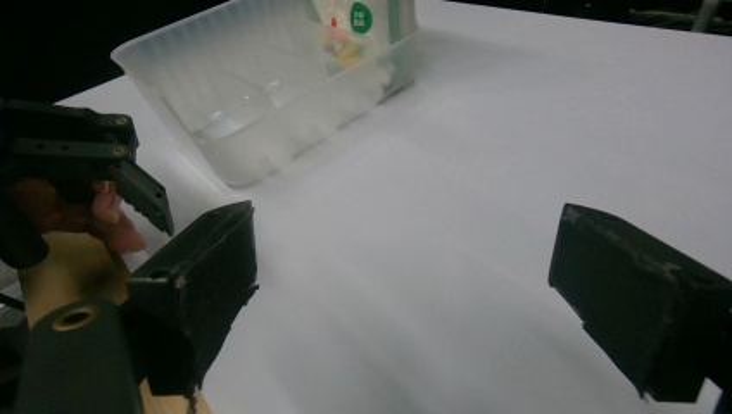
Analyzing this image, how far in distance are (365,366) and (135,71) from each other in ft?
0.984

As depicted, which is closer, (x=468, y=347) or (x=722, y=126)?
(x=468, y=347)

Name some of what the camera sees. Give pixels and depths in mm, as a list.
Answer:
- tub (259,95): 290 mm

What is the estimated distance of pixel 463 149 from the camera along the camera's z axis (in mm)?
289

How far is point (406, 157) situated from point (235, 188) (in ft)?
0.449

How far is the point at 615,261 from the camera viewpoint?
74 mm

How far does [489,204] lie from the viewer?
0.805 ft

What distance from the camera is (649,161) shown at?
250mm

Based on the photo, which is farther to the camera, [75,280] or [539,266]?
[75,280]

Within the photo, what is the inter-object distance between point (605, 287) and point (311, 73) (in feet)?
1.182

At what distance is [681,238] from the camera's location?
0.206 metres

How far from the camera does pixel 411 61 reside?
346mm

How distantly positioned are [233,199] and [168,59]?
153 millimetres

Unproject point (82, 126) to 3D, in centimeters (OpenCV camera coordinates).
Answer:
(-15.1, -4.3, 19.8)

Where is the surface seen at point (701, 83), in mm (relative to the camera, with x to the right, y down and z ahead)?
(272, -100, 301)

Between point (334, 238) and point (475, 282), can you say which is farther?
point (334, 238)

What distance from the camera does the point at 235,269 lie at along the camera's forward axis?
81 mm

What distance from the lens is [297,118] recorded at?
0.941 ft
